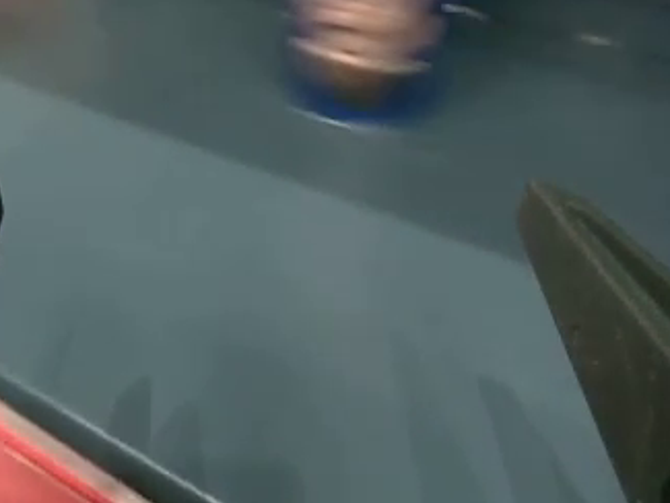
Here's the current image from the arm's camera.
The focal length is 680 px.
Find which of the shelf board at [238, 322] and pixel [114, 102] lies farther from the camera.
=> Pixel [114, 102].
Which of these two is further from the camera: pixel [246, 431], pixel [526, 46]?
=> Pixel [526, 46].
Is pixel [419, 48] nearer to the point the photo was taken from than pixel [1, 370]?
=> Nope.
